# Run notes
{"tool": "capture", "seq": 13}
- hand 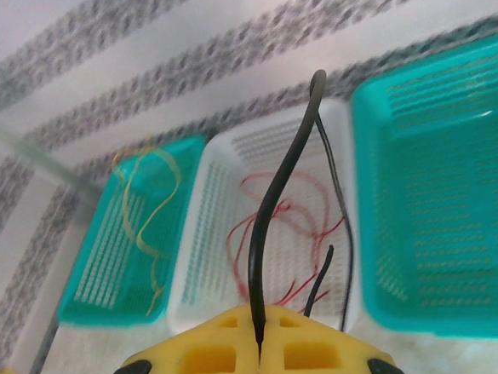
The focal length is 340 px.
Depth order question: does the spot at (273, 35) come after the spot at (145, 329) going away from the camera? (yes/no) no
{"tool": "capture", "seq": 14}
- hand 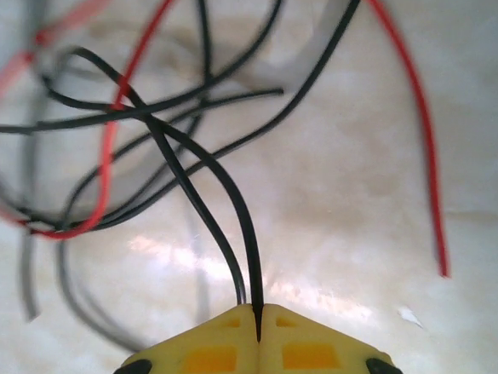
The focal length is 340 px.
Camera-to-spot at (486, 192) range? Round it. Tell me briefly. Approximately 12 cm.
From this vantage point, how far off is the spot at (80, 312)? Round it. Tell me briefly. 17 cm from the camera.
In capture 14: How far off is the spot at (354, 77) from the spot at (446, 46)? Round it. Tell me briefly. The distance is about 3 cm.
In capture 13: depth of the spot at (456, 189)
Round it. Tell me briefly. I'd estimate 44 cm.
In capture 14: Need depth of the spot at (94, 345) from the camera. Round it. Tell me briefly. It's 17 cm away.
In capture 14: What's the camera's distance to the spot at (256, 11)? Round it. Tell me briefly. That's 12 cm.
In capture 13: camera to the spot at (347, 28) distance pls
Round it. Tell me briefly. Roughly 48 cm from the viewpoint.
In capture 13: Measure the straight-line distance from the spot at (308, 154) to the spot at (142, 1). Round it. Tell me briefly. Roughly 35 cm in a straight line.
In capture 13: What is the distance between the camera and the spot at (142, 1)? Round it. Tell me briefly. About 49 cm.
